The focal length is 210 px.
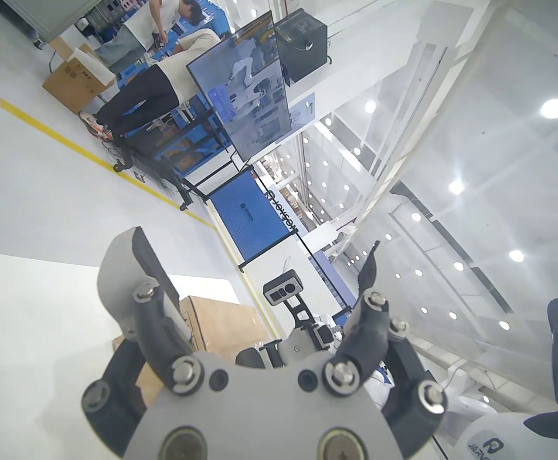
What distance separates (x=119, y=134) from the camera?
191.0 centimetres

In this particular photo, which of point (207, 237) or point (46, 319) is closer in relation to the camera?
point (46, 319)

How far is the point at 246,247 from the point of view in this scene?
11.484 ft

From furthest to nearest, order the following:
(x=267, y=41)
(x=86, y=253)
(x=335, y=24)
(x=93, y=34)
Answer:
1. (x=335, y=24)
2. (x=93, y=34)
3. (x=267, y=41)
4. (x=86, y=253)

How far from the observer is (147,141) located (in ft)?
7.133

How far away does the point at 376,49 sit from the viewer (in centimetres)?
269.1

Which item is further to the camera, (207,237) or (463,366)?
(463,366)

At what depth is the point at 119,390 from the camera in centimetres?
6.4

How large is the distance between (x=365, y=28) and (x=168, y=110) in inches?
115.57

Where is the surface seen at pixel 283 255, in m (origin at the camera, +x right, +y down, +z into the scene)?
(0.256, 0.348, 3.286)

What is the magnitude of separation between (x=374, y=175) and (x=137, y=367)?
5.904m

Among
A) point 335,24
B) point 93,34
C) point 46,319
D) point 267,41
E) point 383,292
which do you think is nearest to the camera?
point 383,292

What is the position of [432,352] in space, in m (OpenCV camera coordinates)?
(4.416, 3.160, 5.278)

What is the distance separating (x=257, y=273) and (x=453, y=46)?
159.96 inches

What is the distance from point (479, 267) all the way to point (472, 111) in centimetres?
295.8

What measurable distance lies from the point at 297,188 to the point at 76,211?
18.382ft

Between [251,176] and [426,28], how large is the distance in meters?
3.201

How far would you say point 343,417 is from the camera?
1.92 inches

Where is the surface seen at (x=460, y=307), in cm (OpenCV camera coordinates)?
(461.3, 175.1, 469.4)

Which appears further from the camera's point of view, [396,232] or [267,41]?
[396,232]

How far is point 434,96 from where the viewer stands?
127.49 inches

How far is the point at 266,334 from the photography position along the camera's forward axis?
1.817 ft

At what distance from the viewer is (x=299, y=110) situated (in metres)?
3.017
